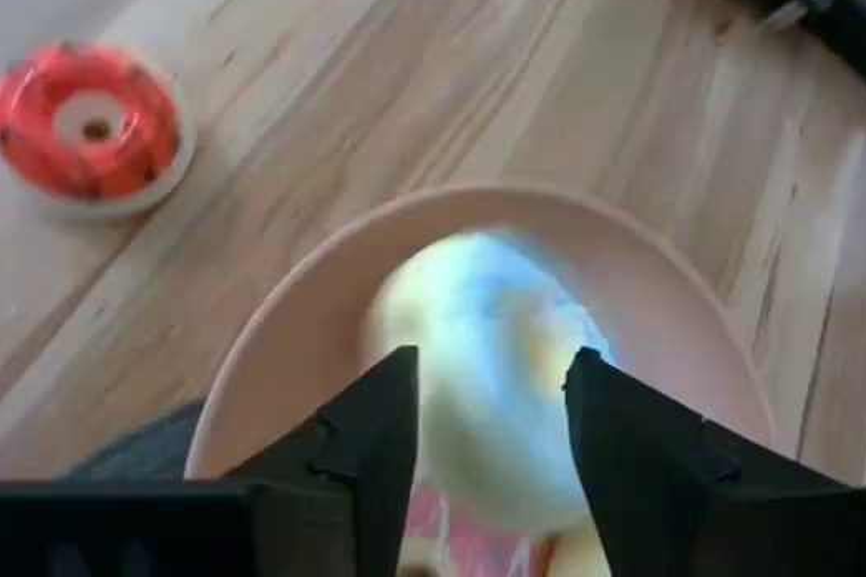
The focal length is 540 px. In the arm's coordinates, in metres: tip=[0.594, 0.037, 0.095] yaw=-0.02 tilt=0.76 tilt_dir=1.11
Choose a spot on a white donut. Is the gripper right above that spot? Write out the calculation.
White donut: pixel (490, 362)
Spot straight below the gripper: (463, 389)
Gap right in the picture ≈ 0.007 m
Gap up in the picture ≈ 0.007 m
Picture right, in the arm's axes = (cos(yaw), sin(yaw)) = (cos(-0.02), sin(-0.02)) = (1.000, -0.020)
Picture up, in the arm's axes = (-sin(yaw), cos(yaw)) = (0.020, 1.000)
Move = gap right × picture right + gap up × picture up = 0.007 × (1.000, -0.020) + 0.007 × (0.020, 1.000) = (0.007, 0.007) m
New position = tip + move = (0.594, 0.037) + (0.007, 0.007) = (0.601, 0.044) m
Distance to move = √(0.007² + 0.007²) = 0.010 m
Lined up (within 0.02 m)? 0.010 < 0.02, so yes
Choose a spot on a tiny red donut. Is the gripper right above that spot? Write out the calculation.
Tiny red donut: pixel (85, 121)
Spot straight below the gripper: (463, 389)
Gap right in the picture ≈ -0.097 m
Gap up in the picture ≈ 0.070 m
Picture right, in the arm's axes = (cos(yaw), sin(yaw)) = (cos(-0.02), sin(-0.02)) = (1.000, -0.020)
Picture up, in the arm's axes = (-sin(yaw), cos(yaw)) = (0.020, 1.000)
Move = gap right × picture right + gap up × picture up = -0.097 × (1.000, -0.020) + 0.070 × (0.020, 1.000) = (-0.096, 0.072) m
New position = tip + move = (0.594, 0.037) + (-0.096, 0.072) = (0.498, 0.109) m
Distance to move = √((-0.096)² + 0.072²) = 0.120 m
Lined up (within 0.02 m)? 0.120 ≥ 0.02, so no
